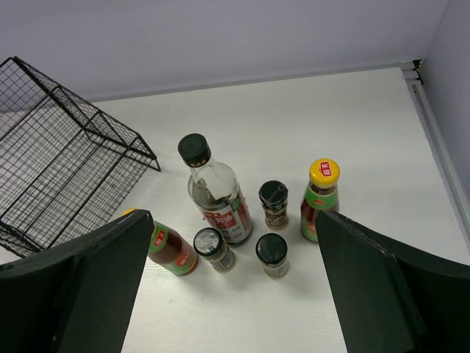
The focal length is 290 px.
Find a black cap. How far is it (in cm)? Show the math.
Pixel: (193, 147)
Edges: (187, 135), (201, 165)
Size in the image = √((201 − 187)² + (165 − 135)²) = 33 px
Real size ≈ 3.5 cm
Depth = focal length × real size / size in the image = 290 × 3.5 / 33 = 30.8 cm
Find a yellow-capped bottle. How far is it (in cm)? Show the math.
Pixel: (320, 196)
Edges: (303, 199), (338, 200)
Size in the image = √((338 − 303)² + (200 − 199)²) = 35 px
Real size ≈ 4.2 cm
Depth = focal length × real size / size in the image = 290 × 4.2 / 35 = 34.8 cm
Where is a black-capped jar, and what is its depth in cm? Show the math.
Pixel: (209, 244)
Edges: (205, 259), (224, 240)
Size in the image = √((224 − 205)² + (259 − 240)²) = 27 px
Real size ≈ 3.6 cm
Depth = focal length × real size / size in the image = 290 × 3.6 / 27 = 38.7 cm
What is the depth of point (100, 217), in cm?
57.1
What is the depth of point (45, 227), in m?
0.583
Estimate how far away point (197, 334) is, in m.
0.432
